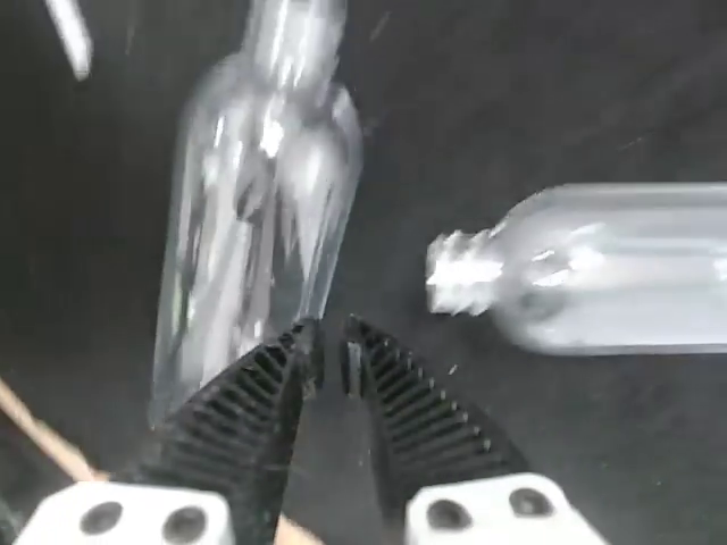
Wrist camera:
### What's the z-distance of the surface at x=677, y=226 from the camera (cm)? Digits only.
11.6

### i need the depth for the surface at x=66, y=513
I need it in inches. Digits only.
2.8

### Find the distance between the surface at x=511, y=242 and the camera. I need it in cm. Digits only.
12.1

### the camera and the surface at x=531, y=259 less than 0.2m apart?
Yes

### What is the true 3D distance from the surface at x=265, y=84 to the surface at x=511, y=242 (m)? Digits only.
0.072

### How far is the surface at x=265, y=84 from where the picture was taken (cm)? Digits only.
12.8

